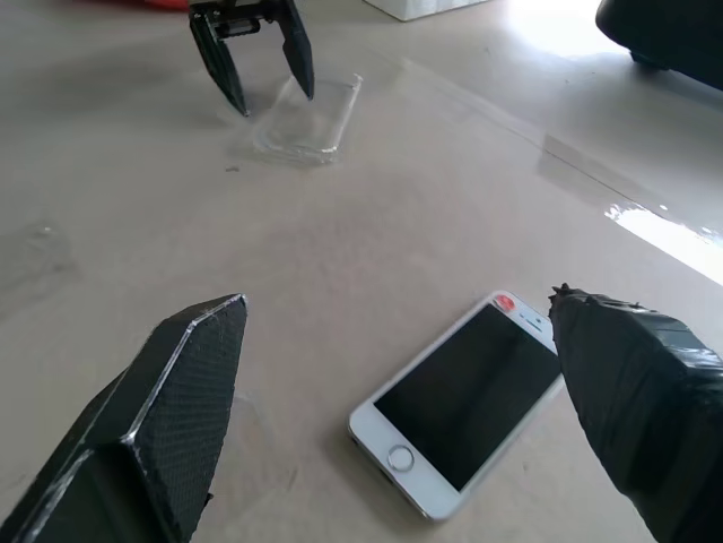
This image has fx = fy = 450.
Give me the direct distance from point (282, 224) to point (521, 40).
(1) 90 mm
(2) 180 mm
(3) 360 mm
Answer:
(3)
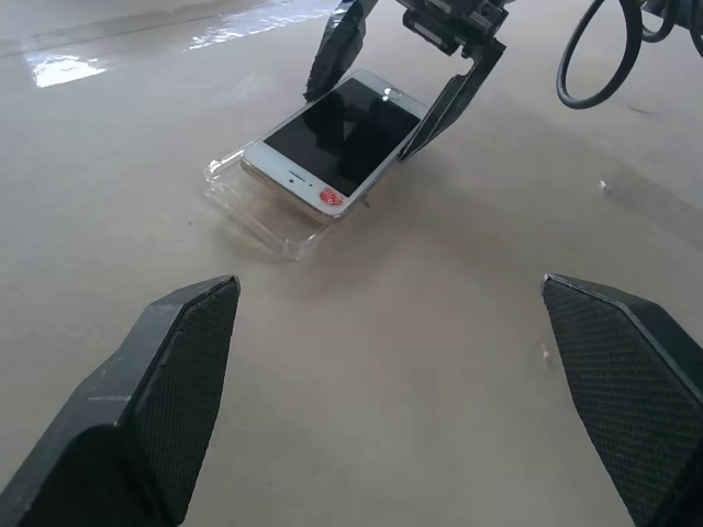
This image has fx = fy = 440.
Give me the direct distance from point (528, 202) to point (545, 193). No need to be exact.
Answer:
17 mm
